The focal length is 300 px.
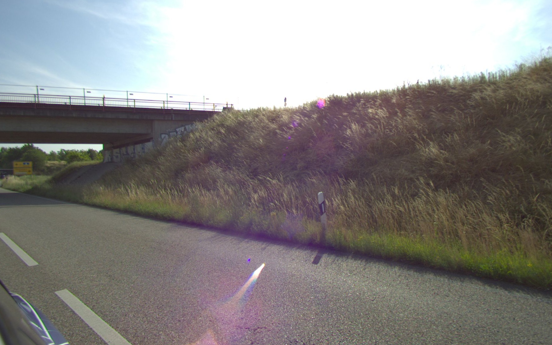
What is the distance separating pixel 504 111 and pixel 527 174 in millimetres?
3653

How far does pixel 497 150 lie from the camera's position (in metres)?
8.68

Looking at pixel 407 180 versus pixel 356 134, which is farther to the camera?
pixel 356 134

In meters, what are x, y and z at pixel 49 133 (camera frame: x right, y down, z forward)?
(-21.31, -3.58, 28.05)

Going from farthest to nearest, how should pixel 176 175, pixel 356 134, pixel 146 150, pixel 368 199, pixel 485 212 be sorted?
1. pixel 146 150
2. pixel 176 175
3. pixel 356 134
4. pixel 368 199
5. pixel 485 212

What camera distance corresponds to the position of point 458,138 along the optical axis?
9.94 m

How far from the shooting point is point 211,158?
18554 millimetres

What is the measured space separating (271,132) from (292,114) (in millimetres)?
2193

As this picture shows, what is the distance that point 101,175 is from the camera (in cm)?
2725

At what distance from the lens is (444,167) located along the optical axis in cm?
867

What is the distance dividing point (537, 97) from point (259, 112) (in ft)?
52.0

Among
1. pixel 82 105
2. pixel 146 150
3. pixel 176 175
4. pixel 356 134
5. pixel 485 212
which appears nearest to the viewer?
pixel 485 212

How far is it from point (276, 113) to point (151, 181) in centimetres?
909

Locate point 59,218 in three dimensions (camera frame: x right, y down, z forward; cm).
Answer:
(-770, 160, 1063)

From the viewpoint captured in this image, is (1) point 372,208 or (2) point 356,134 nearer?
(1) point 372,208

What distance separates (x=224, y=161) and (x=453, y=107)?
1153cm

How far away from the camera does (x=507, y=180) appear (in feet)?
25.0

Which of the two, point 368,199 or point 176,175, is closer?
point 368,199

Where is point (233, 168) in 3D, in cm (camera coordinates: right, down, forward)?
(-199, -18, 1386)

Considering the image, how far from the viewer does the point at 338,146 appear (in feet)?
42.7

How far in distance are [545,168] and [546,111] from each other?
292cm

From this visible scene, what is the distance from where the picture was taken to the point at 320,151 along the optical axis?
12829 millimetres

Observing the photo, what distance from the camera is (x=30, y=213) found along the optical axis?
475 inches
